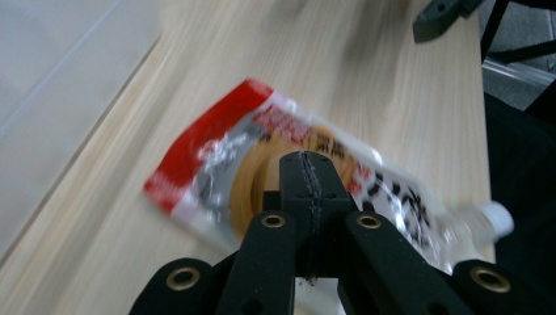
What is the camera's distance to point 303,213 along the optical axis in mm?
73

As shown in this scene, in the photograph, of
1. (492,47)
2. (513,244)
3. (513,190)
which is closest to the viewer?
(513,244)

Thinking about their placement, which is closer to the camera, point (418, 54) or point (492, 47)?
point (418, 54)

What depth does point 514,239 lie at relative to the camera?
21.4 cm

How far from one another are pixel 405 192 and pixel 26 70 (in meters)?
0.165

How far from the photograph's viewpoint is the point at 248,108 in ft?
0.518

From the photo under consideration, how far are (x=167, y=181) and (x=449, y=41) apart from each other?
0.233 m

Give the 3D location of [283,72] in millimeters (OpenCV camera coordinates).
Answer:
(4, -57, 191)

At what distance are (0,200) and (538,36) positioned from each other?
178.0cm

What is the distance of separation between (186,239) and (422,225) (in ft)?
0.370

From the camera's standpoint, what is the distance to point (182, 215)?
0.441 ft

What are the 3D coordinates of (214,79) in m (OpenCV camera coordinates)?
(-0.041, -0.050, 0.182)

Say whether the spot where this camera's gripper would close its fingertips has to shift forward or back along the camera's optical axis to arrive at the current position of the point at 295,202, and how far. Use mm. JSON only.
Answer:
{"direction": "back", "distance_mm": 41}

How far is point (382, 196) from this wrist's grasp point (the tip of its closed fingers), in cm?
4.9

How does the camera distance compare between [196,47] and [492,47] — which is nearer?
[196,47]

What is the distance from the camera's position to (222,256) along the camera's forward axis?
13.6cm

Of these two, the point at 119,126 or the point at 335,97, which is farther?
the point at 335,97

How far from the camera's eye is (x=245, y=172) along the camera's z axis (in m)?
0.137

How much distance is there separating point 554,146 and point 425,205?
20.5cm

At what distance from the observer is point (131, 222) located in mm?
138

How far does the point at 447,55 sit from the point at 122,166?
0.781 ft

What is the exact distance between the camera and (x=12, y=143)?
0.104 m

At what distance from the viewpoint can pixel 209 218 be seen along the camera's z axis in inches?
5.25

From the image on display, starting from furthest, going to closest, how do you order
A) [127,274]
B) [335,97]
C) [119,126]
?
[335,97]
[119,126]
[127,274]

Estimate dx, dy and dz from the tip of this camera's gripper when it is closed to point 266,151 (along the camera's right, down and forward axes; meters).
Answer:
(-0.015, -0.011, 0.029)

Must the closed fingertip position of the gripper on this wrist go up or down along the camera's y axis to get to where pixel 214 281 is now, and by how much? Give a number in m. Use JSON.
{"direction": "down", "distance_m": 0.016}

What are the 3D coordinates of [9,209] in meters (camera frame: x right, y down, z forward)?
(-0.107, 0.021, 0.113)
